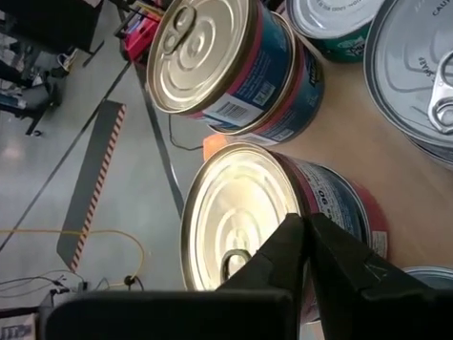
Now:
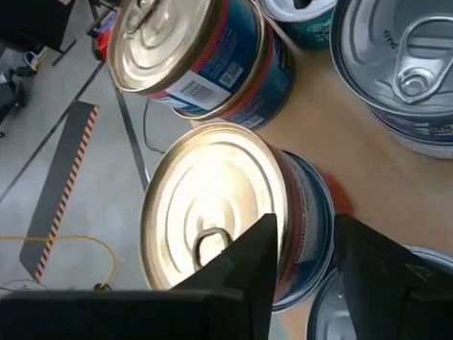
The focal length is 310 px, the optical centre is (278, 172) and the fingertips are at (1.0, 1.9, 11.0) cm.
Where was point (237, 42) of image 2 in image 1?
[270, 63]
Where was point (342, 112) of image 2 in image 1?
[373, 126]
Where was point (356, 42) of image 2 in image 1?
[390, 67]
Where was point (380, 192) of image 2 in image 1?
[413, 209]
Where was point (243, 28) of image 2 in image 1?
[276, 50]
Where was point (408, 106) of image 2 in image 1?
[444, 136]
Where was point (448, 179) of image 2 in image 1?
out of view
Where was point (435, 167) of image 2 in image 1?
out of view
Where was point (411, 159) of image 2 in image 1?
[445, 176]
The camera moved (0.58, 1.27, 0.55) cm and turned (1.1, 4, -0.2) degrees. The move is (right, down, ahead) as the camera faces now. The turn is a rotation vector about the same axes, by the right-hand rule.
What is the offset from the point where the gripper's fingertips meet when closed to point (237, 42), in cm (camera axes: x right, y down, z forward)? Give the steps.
Same point in image 1: (270, 63)
Lens distortion: small
Without the rotation = (270, 63) rotated by (-1.1, -4, 0.2) degrees = (249, 69)
Parallax in y = 69 - 42 = 27 px
Pixels from centre = 69 - 172 = -103 px
Depth = (focal length · move down - pixels from centre · move ahead) / parallax = (310 · 1.27 - (-103) · 0.55) / 27 = (393.7 - (-56.65)) / 27 = 450.35 / 27 = 16.7 cm
Right of the camera = (x - centre x) · depth / focal length = (237 - 278) · 16.7 / 310 = -2.2 cm
Down from the camera = (y - centre y) · depth / focal length = (42 - 172) · 16.7 / 310 = -7.0 cm
From the fingertips = (right, down, depth) - fingertips = (-2.2, -7.0, 16.7) - (1.0, 1.9, 11.0) = (-3.2, -8.9, 5.7) cm
Between the fingers? no
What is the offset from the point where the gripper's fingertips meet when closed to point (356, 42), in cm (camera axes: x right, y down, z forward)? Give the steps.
Same point in image 1: (390, 67)
Lens distortion: small
Without the rotation = (390, 67) rotated by (-1.1, -4, 0.2) degrees = (366, 76)
Parallax in y = 76 - 42 = 34 px
Pixels from centre = 76 - 172 = -96 px
Depth = (focal length · move down - pixels from centre · move ahead) / parallax = (310 · 1.27 - (-96) · 0.55) / 34 = (393.7 - (-52.8)) / 34 = 446.5 / 34 = 13.1 cm
Right of the camera = (x - centre x) · depth / focal length = (356 - 278) · 13.1 / 310 = 3.3 cm
Down from the camera = (y - centre y) · depth / focal length = (42 - 172) · 13.1 / 310 = -5.5 cm
From the fingertips = (right, down, depth) - fingertips = (3.3, -5.5, 13.1) - (1.0, 1.9, 11.0) = (2.3, -7.4, 2.1) cm
Between the fingers? no
